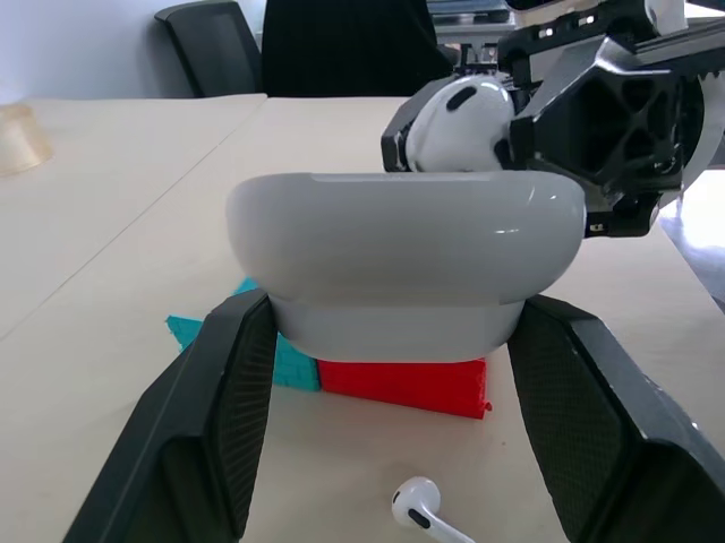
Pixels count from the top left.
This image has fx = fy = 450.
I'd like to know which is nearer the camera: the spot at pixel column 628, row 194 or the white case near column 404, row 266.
The white case near column 404, row 266 is closer to the camera.
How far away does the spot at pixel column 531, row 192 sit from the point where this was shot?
Looks like 0.069 m.
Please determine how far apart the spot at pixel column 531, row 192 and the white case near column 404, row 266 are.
About 0.023 m apart.
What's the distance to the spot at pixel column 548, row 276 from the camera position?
I'd estimate 0.072 m.
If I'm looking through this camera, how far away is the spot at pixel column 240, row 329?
I'd say 0.077 m.
